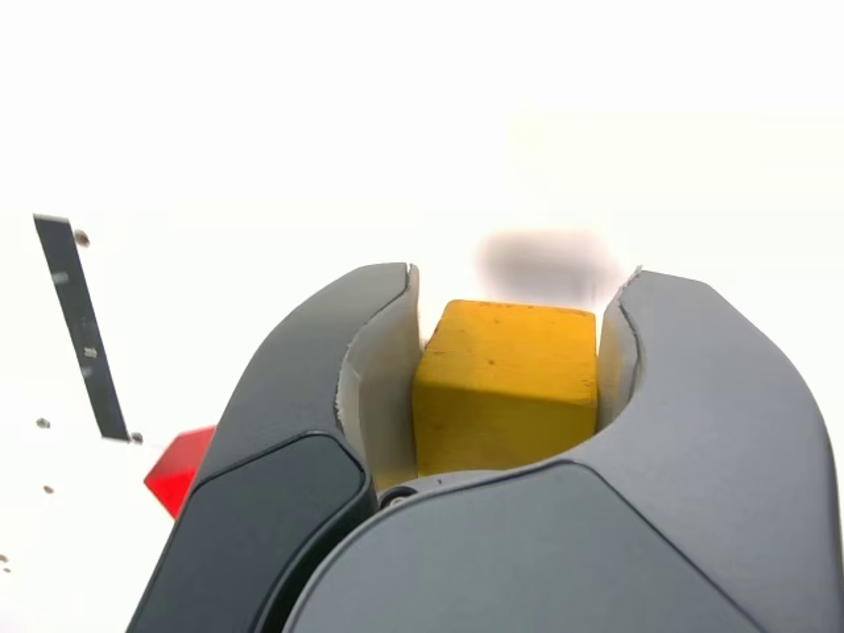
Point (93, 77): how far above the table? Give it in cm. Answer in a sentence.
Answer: It's 0.0 centimetres up.
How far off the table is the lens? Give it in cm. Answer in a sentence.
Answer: The camera is at 22.1 centimetres.
